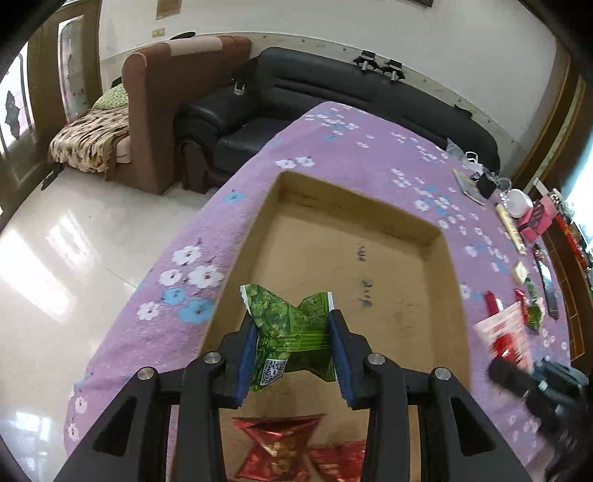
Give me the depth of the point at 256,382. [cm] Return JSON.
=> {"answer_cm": 9.3}
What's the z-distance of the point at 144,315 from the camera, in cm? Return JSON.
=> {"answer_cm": 14.3}
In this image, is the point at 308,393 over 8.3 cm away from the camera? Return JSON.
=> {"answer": true}
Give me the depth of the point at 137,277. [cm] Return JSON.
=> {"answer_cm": 91.4}
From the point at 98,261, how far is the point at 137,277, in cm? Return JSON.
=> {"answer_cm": 31.8}
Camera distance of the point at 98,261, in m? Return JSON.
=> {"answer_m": 0.905}
